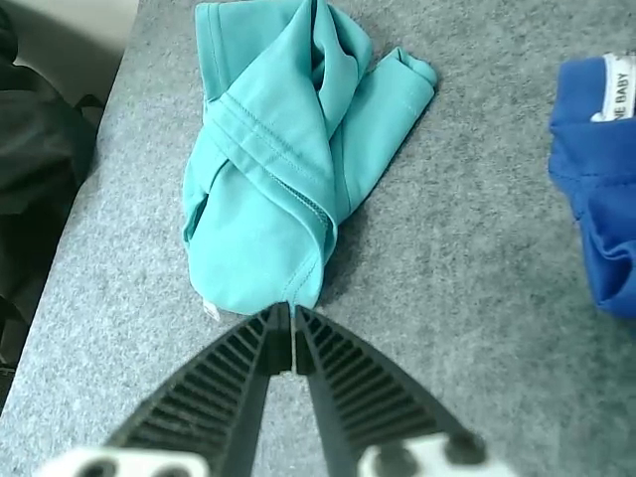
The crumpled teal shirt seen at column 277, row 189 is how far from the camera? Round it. Relative to the camera, the crumpled teal shirt seen at column 277, row 189 sits at a depth of 10 inches.
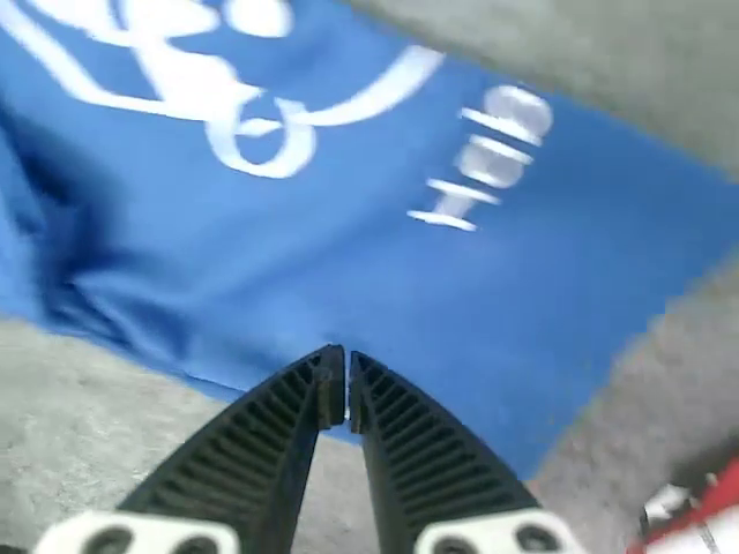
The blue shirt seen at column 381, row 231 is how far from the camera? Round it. Relative to the camera, the blue shirt seen at column 381, row 231 sits at a depth of 7 inches.
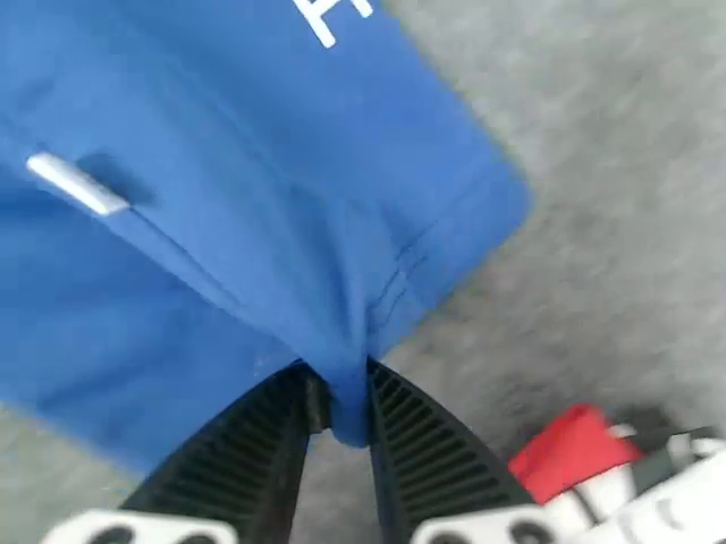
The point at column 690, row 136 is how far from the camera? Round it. Relative to the camera, the point at column 690, row 136 sits at a depth of 8 inches.
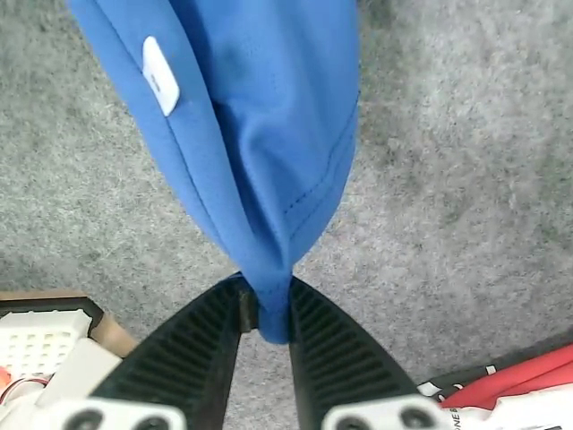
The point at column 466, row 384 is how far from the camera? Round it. Relative to the camera, the point at column 466, row 384 sits at a depth of 10 inches.
